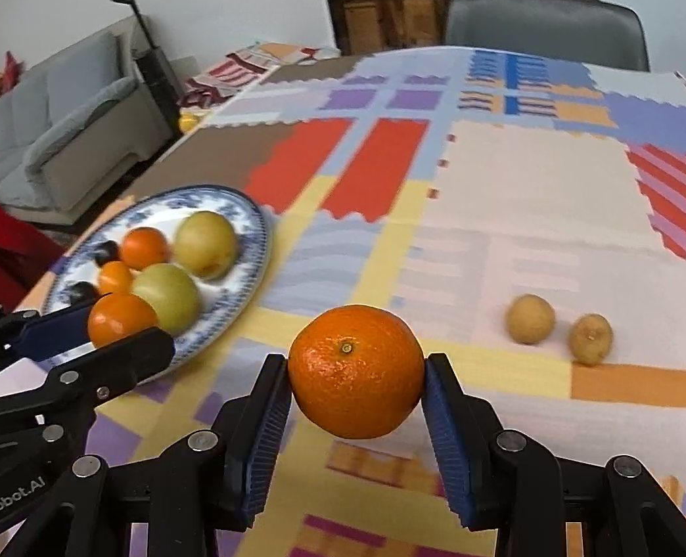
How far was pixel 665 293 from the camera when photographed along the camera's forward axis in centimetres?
20.8

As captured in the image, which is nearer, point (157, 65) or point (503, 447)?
point (503, 447)

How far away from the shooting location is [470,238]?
0.28m

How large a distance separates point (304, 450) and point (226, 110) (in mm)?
517

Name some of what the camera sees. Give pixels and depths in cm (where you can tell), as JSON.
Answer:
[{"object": "patchwork tablecloth", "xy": [541, 198], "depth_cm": 29.3}, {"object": "sofa", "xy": [61, 119]}]

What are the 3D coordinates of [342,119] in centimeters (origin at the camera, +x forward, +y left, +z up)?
(44.8, 0.1, 18.5)

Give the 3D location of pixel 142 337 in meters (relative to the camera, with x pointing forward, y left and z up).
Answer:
(0.140, 0.076, -0.023)

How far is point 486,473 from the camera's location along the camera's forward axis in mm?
68

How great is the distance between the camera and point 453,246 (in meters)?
0.28

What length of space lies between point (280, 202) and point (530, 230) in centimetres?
20.9

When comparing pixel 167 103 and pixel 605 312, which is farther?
pixel 167 103

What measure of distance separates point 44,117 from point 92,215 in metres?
1.03

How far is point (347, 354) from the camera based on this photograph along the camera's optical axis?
0.10 metres

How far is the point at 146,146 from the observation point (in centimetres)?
195.2

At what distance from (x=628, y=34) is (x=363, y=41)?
96.5 centimetres

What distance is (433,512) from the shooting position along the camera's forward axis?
162mm

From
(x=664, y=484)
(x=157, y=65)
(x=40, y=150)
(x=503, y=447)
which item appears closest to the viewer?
(x=503, y=447)

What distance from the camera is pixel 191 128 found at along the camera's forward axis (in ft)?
4.08
